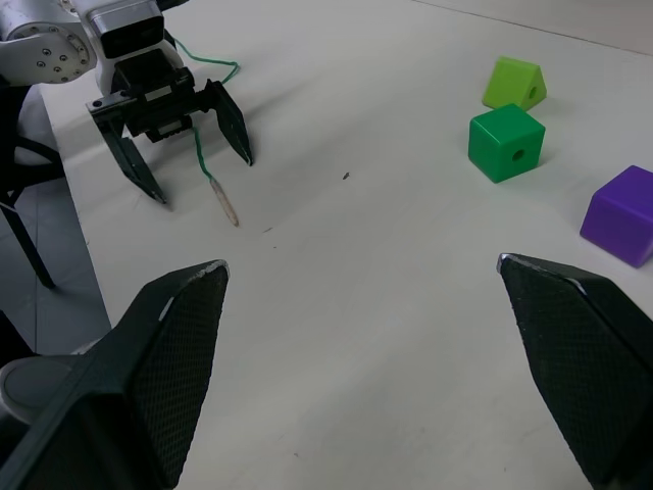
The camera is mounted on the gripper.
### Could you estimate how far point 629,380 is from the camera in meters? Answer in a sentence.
The camera is separated from point 629,380 by 0.061m.

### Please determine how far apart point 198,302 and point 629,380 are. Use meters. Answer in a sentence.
The distance separating point 198,302 and point 629,380 is roughly 0.075m.

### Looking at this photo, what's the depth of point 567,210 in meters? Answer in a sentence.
Seen from the camera, point 567,210 lies at a depth of 0.205m.

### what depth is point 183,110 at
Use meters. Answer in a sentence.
Relative to the camera, point 183,110 sits at a depth of 0.303m.

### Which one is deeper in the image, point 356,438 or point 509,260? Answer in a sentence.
Out of point 509,260 and point 356,438, the one further from the camera is point 356,438.

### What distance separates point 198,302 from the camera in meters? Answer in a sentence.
The photo places point 198,302 at a depth of 0.080m.

